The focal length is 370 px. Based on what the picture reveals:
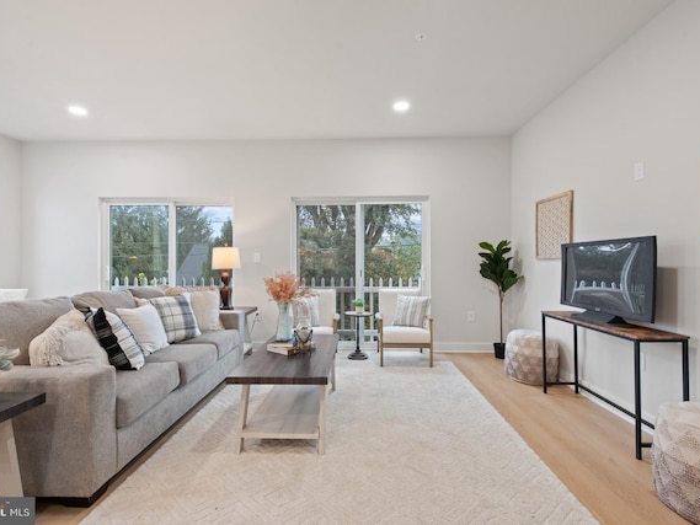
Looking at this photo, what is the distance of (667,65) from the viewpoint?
8.10 ft

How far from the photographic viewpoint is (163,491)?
6.13 feet

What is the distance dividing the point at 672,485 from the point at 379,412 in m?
1.70

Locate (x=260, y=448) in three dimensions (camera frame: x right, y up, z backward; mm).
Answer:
(-563, -1160, -2310)

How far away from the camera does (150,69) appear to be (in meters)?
3.09

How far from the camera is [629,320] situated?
2750 mm

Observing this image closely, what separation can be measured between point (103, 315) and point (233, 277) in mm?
2677

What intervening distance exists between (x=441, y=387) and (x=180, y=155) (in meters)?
4.30

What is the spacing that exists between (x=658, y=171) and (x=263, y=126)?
148 inches

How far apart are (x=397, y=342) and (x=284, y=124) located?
2.84 meters

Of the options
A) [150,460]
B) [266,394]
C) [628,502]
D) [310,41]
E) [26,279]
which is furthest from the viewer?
[26,279]

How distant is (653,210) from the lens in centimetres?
260

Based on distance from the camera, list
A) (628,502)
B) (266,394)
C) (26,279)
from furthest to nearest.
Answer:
(26,279) → (266,394) → (628,502)

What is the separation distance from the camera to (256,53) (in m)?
2.88

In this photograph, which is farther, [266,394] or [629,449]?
[266,394]

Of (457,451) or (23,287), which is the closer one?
(457,451)

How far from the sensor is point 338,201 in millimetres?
5041

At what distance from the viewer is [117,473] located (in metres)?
1.97

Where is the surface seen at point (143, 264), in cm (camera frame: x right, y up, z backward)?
(-283, -3, -502)

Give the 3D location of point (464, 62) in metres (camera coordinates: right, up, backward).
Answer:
(0.93, 1.63, -3.03)

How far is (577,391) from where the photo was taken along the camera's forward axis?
3.37 metres

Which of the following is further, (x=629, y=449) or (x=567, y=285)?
(x=567, y=285)

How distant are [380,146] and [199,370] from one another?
3495 mm
